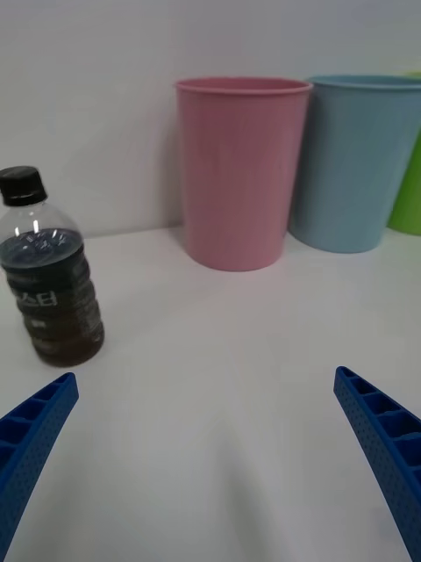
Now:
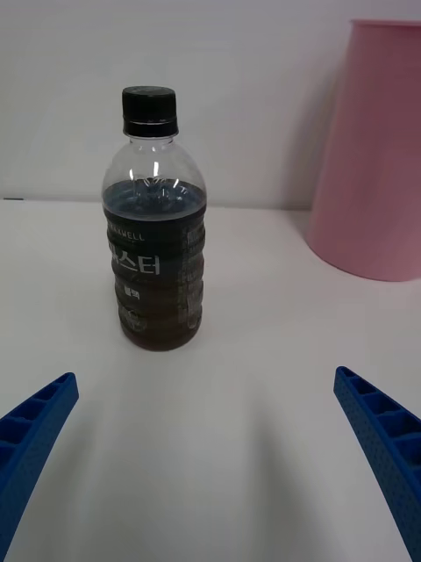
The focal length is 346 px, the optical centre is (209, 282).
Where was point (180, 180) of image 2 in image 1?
[58, 229]
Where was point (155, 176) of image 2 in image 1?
[36, 231]
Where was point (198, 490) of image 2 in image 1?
[119, 453]
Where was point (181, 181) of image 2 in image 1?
[60, 229]
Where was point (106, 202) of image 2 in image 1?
[1, 258]
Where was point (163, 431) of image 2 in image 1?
[86, 422]
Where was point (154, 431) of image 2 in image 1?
[79, 424]
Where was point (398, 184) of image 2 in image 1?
[235, 198]
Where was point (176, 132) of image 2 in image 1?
[46, 197]
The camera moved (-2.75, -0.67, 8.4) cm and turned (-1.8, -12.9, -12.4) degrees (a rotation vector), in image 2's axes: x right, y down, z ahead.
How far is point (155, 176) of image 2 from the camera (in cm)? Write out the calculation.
Same point in image 1: (36, 231)
Lens distortion: small
Without the rotation = (36, 231) rotated by (1.8, 12.9, 12.4) degrees = (138, 199)
Parallax in y = 199 − 176 = 23 px
Pixels from centre = 199 − 282 = -83 px
Depth = (focal length × move down − pixels from centre × move ahead) ÷ parallax = (346 × (-0.67) − (-83) × 8.4) ÷ 23 = (-231.82 − (-697.2)) ÷ 23 = 465.38 ÷ 23 = 20.2 cm
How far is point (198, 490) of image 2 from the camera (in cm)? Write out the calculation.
Same point in image 1: (119, 453)
Lens distortion: small
Without the rotation = (119, 453) rotated by (1.8, 12.9, 12.4) degrees = (168, 419)
Parallax in y = 419 − 490 = -71 px
Pixels from centre = 419 − 282 = 137 px
Depth = (focal length × move down − pixels from centre × move ahead) ÷ parallax = (346 × (-0.67) − 137 × 8.4) ÷ (-71) = (-231.82 − 1150.8) ÷ (-71) = -1382.62 ÷ (-71) = 19.5 cm
